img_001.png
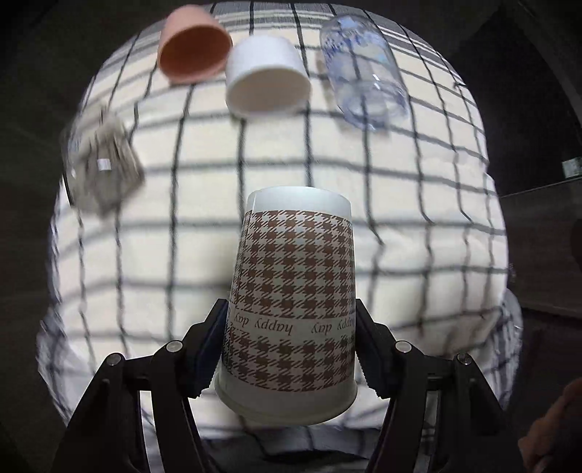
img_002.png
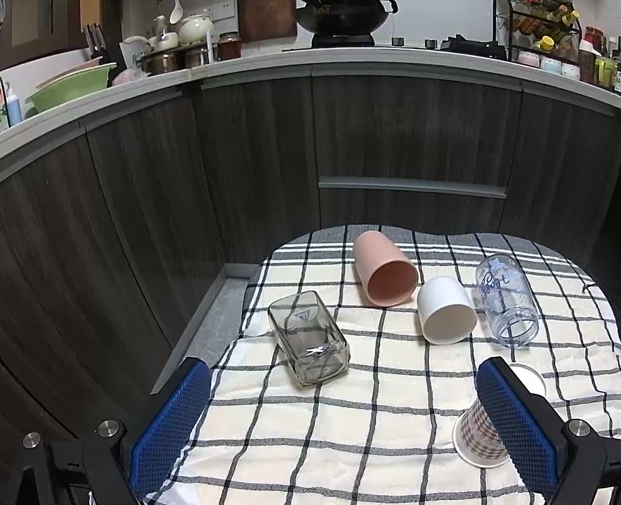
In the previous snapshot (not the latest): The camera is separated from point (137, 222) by 16.7 centimetres.
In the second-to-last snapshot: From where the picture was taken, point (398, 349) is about 7.0 centimetres away.
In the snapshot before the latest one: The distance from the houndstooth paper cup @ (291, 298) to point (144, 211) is 16.6 centimetres.
